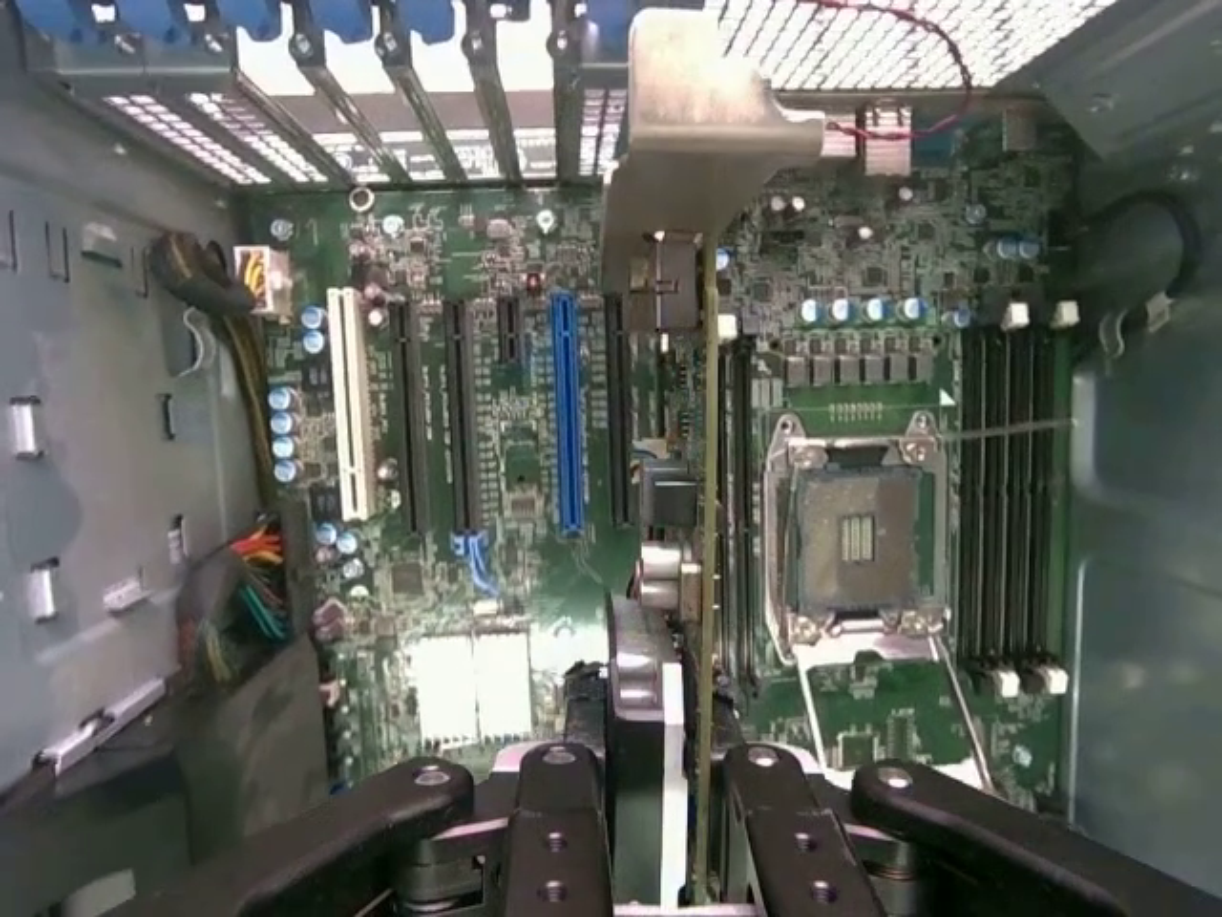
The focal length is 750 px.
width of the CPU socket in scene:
77 millimetres
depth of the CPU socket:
307 millimetres
